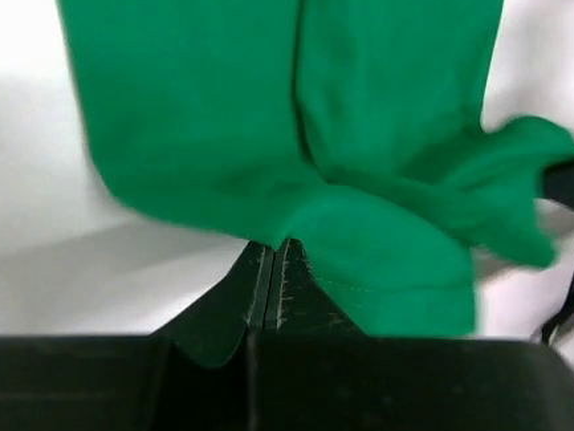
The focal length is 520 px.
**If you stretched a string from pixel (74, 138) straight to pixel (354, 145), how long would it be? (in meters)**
around 0.119 m

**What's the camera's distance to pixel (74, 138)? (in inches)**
around 6.8 in

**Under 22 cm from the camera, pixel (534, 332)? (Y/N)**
N

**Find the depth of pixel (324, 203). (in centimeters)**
around 21.7 cm

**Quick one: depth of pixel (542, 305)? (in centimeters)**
around 44.6 cm

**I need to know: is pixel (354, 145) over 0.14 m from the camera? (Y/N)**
Y

